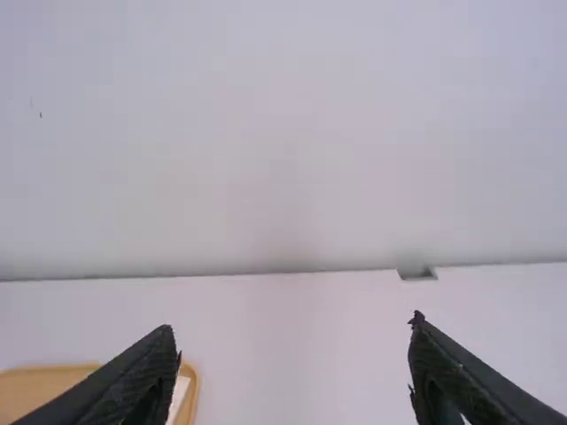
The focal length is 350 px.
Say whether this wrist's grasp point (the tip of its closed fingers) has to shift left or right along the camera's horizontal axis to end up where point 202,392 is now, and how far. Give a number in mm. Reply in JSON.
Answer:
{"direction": "left", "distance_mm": 111}

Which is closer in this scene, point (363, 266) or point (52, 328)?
point (52, 328)

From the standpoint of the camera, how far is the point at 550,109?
505 mm

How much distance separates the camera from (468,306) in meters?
0.55

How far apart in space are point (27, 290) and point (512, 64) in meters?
0.82

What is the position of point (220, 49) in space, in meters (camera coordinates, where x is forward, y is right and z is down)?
(0.438, -0.090, -0.212)

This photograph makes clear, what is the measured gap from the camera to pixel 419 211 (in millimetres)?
589

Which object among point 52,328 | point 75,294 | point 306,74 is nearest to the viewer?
point 306,74

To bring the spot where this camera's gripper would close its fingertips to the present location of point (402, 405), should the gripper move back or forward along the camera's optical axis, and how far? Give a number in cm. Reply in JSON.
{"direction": "forward", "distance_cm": 31.9}

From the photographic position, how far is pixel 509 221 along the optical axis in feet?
2.00

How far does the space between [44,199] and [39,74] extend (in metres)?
0.19

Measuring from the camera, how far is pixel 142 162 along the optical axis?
1.687ft

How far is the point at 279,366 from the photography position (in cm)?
45.8

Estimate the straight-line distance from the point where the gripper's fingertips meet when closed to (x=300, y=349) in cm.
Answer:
41.4

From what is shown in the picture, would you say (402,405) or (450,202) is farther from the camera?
(450,202)

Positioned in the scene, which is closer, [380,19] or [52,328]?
[380,19]

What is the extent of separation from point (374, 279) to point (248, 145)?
1.018 feet

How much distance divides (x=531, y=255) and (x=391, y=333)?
36.2 cm

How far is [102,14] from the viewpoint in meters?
0.41

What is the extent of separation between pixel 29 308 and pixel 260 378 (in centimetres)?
38.8

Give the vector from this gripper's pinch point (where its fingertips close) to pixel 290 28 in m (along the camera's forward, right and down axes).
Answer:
(0.335, -0.002, -0.269)

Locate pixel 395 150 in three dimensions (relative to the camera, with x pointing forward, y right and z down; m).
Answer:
(0.528, 0.159, -0.101)

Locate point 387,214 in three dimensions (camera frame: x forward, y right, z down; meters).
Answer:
(0.589, 0.164, -0.002)

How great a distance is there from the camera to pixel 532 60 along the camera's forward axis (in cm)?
46.6

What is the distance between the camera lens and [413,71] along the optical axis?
0.47 meters

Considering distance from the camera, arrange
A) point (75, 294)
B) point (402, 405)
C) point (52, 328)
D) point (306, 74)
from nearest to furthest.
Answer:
point (402, 405), point (306, 74), point (52, 328), point (75, 294)

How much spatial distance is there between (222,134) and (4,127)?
29.9 centimetres
